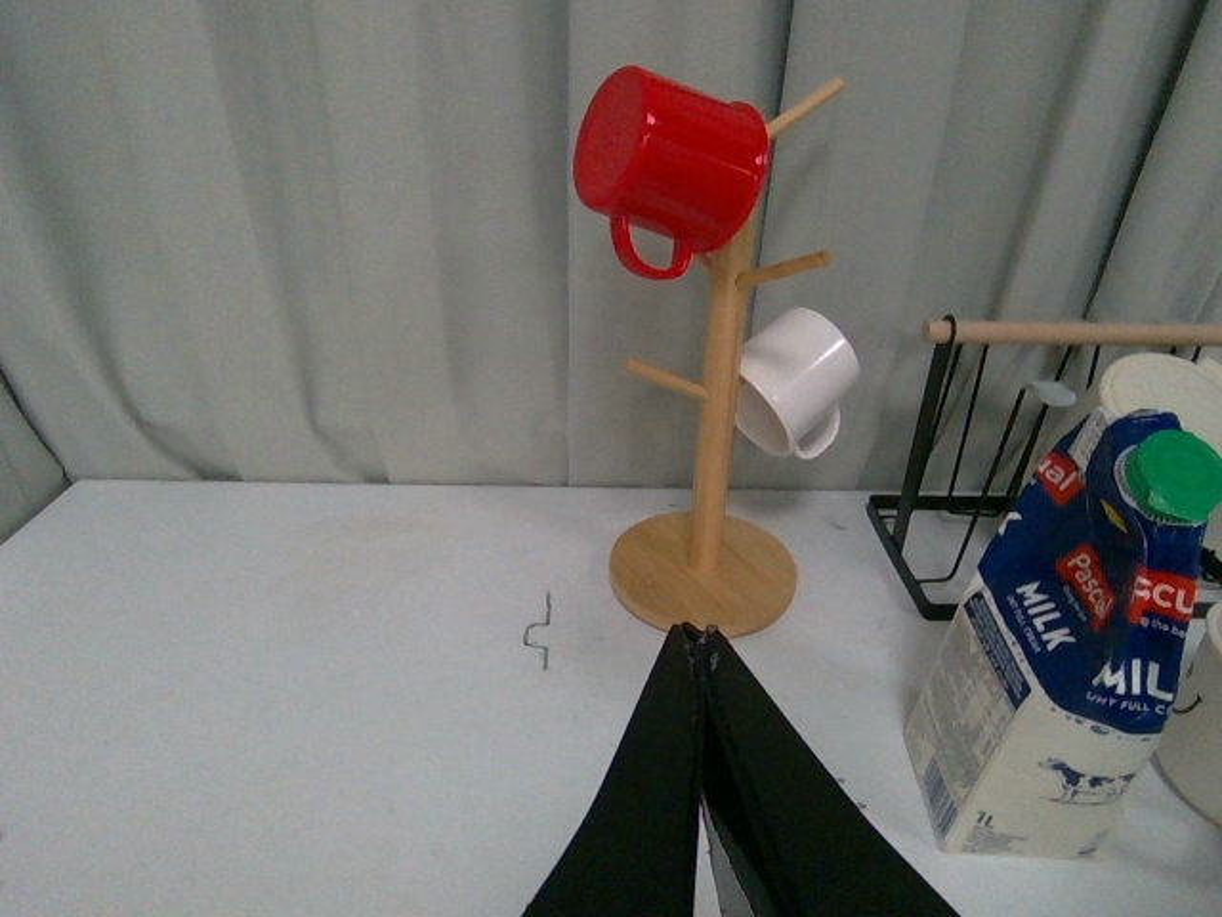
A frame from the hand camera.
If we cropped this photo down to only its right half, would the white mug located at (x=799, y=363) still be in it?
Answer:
yes
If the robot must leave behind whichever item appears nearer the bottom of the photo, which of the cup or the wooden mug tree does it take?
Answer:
the cup
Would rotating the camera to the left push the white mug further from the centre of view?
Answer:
yes
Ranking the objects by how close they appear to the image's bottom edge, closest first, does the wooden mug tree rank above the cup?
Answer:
yes
